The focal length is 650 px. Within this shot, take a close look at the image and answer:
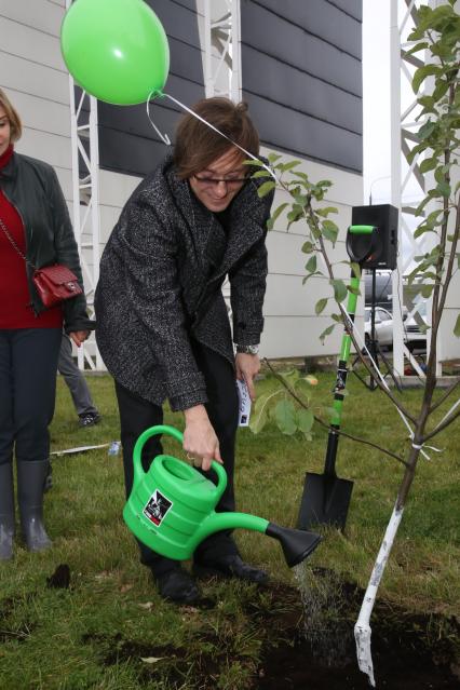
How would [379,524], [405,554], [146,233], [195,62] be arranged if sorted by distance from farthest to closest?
[195,62]
[379,524]
[405,554]
[146,233]

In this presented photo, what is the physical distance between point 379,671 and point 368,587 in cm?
22

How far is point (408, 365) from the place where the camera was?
8023mm

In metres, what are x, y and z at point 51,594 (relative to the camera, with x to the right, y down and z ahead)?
(-0.54, 0.76, 1.97)

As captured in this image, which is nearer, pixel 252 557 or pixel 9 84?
pixel 252 557

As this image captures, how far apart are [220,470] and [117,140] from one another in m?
8.06

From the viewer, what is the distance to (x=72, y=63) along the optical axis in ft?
6.27

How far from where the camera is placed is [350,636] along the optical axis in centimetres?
169

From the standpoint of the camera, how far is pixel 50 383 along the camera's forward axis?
2.41 metres

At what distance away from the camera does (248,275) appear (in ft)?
6.84

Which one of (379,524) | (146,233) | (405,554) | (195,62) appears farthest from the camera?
(195,62)

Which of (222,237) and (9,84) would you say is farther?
(9,84)

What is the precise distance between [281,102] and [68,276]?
7.31 meters

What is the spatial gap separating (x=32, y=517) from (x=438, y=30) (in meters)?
2.11

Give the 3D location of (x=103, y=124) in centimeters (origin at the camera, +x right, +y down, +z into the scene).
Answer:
(-170, -295, 869)

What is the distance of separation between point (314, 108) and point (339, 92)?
0.92 meters

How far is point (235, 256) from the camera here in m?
1.86

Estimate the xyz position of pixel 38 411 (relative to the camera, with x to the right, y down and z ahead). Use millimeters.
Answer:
(-703, 245, 2377)

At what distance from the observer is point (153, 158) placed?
9547mm

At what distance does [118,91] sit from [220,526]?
1.27 meters

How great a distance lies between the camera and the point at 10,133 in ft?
7.50

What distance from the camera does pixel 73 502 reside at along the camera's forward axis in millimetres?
3039
